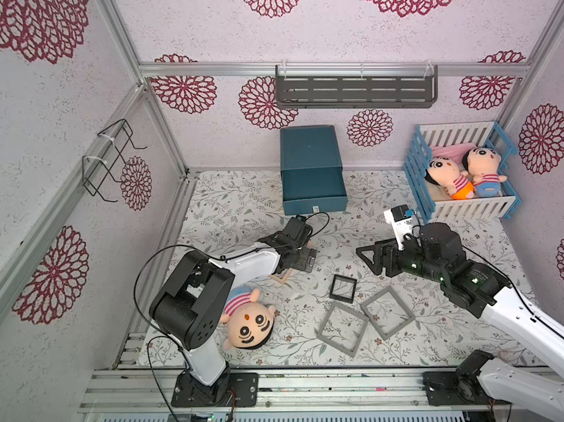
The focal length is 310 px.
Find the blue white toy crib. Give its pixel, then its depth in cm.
(453, 170), 103.8 cm
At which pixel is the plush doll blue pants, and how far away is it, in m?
(483, 162), 1.045 m
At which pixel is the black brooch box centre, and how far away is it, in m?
(343, 288), 0.930 m
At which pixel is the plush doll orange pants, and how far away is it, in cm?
(443, 172), 104.9 cm
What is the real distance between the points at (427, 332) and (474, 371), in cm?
20.6
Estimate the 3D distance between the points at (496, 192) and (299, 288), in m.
0.716
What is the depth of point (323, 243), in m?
1.026
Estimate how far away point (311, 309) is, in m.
0.888
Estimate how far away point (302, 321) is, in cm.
86.7
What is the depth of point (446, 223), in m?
0.575
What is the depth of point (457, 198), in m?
1.039
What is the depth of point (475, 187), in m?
1.049
